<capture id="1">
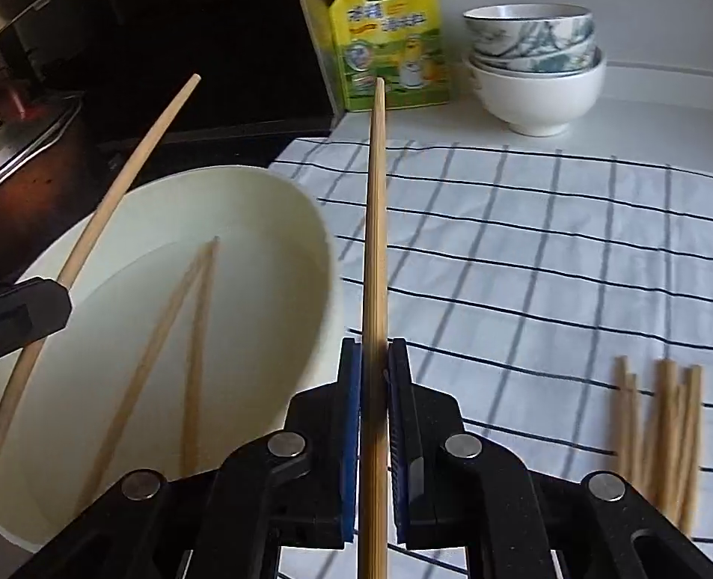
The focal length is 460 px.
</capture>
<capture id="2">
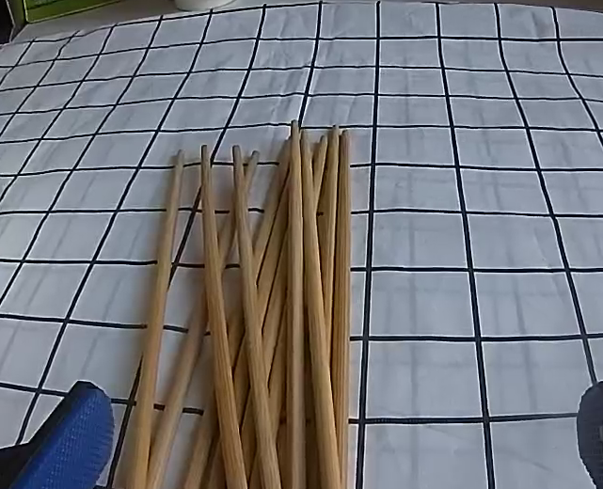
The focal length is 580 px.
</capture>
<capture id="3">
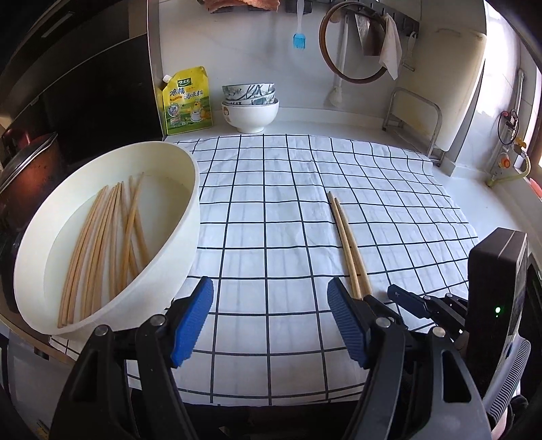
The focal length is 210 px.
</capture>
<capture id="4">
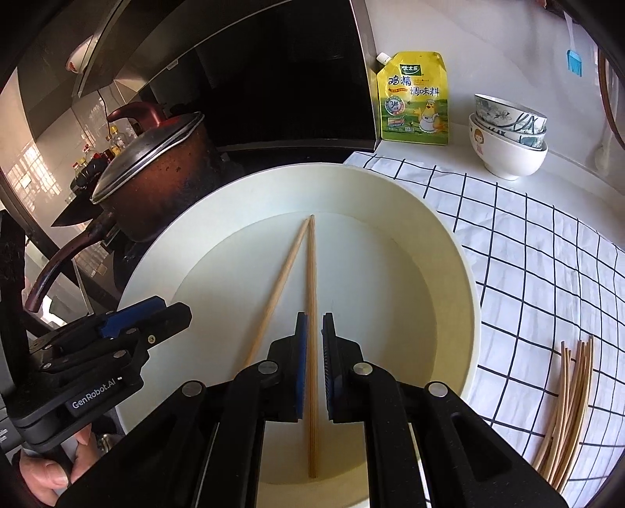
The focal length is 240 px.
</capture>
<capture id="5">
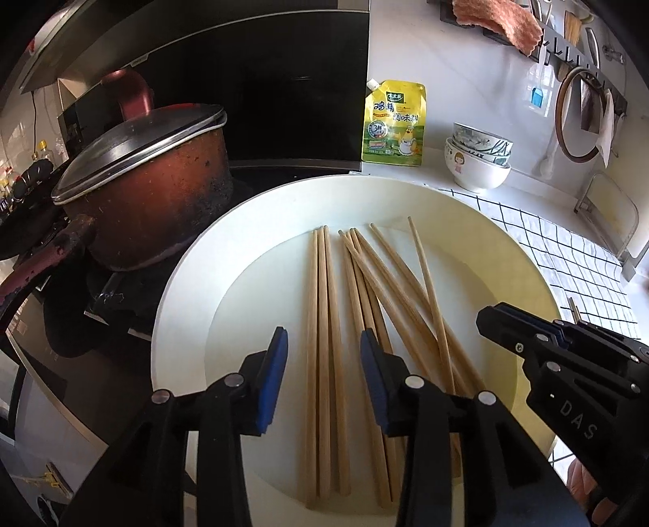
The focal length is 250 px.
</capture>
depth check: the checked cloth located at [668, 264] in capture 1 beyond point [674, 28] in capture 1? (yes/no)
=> no
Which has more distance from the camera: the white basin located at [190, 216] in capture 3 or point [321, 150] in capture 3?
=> point [321, 150] in capture 3
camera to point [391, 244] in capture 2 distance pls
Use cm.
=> about 27.4 centimeters
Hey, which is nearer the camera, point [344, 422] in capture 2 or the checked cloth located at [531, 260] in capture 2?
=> point [344, 422] in capture 2
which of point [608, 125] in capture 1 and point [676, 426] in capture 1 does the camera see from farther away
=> point [608, 125] in capture 1
